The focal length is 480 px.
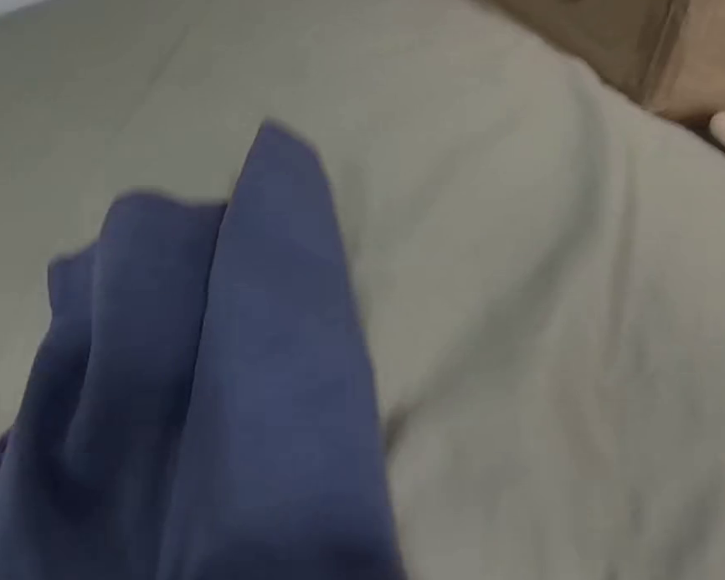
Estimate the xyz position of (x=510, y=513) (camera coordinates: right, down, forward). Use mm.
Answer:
(43, 59, 118)

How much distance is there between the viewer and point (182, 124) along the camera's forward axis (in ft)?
0.795

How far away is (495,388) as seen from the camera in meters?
0.145

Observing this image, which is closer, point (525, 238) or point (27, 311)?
point (27, 311)

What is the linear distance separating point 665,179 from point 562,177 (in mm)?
93

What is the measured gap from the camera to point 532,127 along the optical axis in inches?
10.75

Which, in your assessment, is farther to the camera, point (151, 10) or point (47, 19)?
point (47, 19)

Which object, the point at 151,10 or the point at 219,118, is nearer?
the point at 219,118

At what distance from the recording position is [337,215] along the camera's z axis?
194 mm

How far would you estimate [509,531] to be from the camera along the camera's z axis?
0.376ft

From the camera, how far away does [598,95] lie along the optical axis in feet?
1.124

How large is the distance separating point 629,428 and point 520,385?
0.042m

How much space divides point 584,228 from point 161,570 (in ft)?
0.704

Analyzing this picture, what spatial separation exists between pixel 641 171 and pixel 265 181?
225 mm

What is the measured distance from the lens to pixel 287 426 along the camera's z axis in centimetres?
11.7

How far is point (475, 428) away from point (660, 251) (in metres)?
0.150

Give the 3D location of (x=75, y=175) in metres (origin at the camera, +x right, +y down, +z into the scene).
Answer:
(-0.139, -0.065, 0.209)

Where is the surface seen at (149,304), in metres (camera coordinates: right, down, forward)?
(-0.063, 0.002, 0.133)

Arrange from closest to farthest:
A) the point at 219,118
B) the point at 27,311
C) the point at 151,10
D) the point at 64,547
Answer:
the point at 64,547 < the point at 27,311 < the point at 219,118 < the point at 151,10

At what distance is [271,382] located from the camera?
0.122 metres

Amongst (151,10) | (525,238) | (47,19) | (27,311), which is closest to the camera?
(27,311)

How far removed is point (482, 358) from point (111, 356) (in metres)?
0.115

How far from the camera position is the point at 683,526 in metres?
0.120
